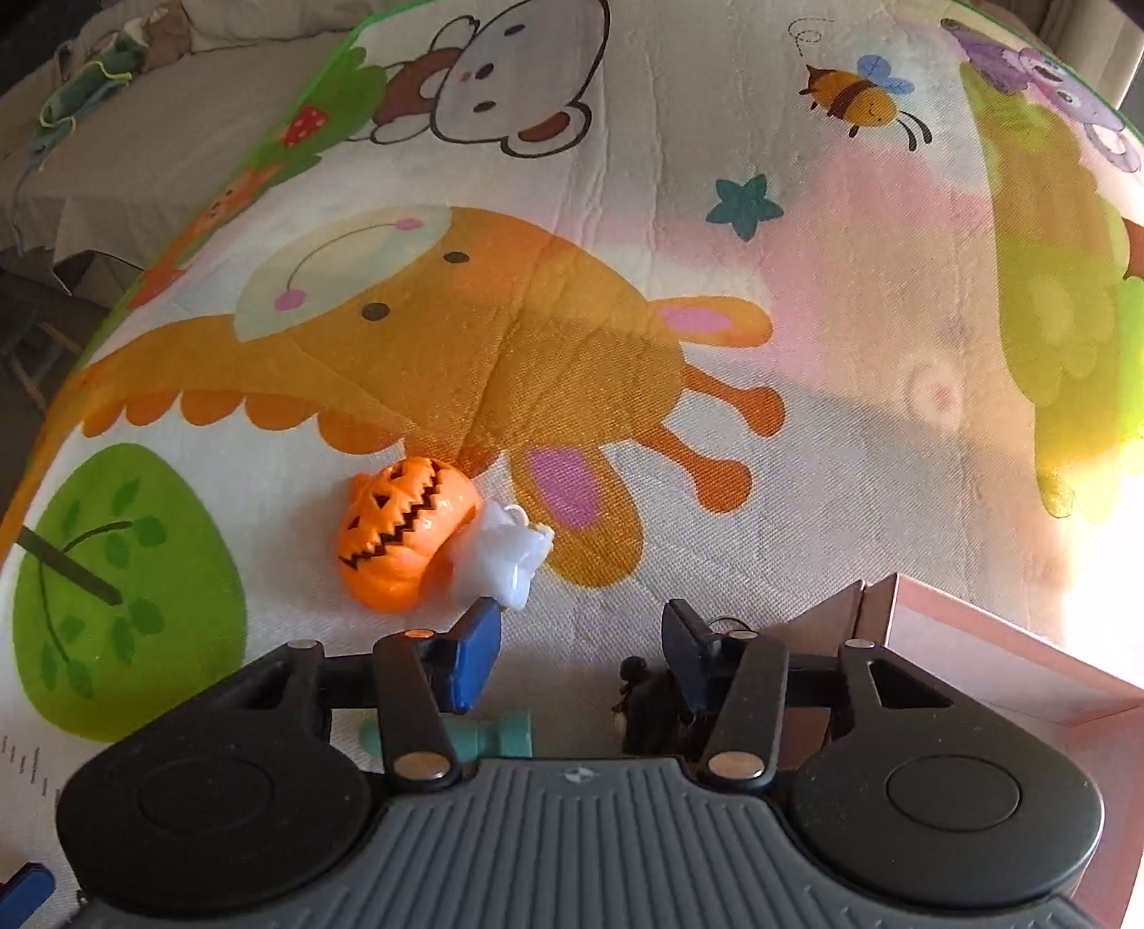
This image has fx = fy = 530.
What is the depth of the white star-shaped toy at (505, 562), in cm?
17.5
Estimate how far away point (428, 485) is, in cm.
17.1
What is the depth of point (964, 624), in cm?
12.9
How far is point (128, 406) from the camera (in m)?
0.201
